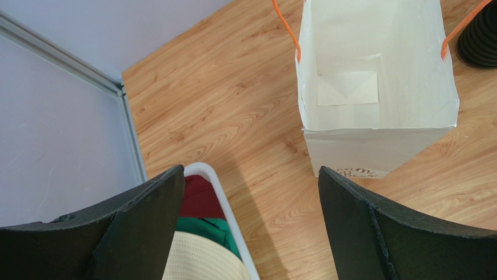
**To keep the part of the bag seen at x=373, y=76 in the shot while discarding one half, left or right, which half goes?**
left

**Pushed sideways the long way to the frame's border, which border does the bag seen at x=373, y=76 hit, left or right?**
left

